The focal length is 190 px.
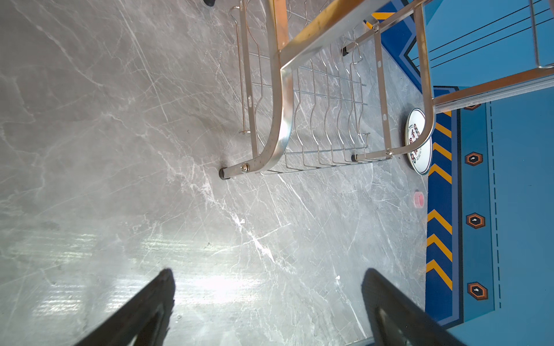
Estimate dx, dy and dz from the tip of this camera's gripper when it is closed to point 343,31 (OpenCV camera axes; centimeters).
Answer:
(4.1, -12.1, 1.1)

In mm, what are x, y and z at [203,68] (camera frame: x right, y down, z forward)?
(-90, -128, 262)

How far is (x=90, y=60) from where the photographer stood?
197 millimetres

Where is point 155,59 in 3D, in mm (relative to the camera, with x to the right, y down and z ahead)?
(-135, -122, 230)

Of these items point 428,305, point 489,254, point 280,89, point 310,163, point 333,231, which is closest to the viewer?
point 280,89

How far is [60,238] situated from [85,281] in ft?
0.147

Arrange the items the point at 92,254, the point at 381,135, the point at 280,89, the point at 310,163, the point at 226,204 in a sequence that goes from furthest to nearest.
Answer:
the point at 381,135, the point at 310,163, the point at 226,204, the point at 92,254, the point at 280,89

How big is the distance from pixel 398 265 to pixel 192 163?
59.5cm

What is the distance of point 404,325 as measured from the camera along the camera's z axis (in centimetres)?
7.0

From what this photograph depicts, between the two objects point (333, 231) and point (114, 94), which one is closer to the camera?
point (114, 94)

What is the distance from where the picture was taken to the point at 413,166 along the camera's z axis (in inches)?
22.57

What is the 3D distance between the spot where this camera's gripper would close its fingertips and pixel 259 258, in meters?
0.213

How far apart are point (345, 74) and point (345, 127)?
4.63 inches

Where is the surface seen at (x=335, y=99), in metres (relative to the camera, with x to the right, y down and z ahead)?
(0.141, -0.143, 0.417)

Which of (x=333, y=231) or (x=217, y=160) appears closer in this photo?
(x=217, y=160)

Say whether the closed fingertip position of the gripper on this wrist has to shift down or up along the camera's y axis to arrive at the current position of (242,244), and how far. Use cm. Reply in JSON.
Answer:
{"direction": "down", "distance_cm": 4.9}

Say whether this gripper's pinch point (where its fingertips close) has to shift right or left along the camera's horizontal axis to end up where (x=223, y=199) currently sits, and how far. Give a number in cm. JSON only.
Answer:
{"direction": "left", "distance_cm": 6.3}

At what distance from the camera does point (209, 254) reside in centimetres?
25.3

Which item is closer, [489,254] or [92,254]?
[92,254]

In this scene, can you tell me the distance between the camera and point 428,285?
67.2 cm

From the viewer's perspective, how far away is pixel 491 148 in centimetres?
63.9

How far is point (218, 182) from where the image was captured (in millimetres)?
265

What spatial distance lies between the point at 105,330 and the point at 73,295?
0.628ft

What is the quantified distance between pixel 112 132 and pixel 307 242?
1.043 ft

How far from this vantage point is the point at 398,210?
0.552 m

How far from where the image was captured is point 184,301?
0.764 ft

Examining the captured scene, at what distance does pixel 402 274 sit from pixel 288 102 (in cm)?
63.2
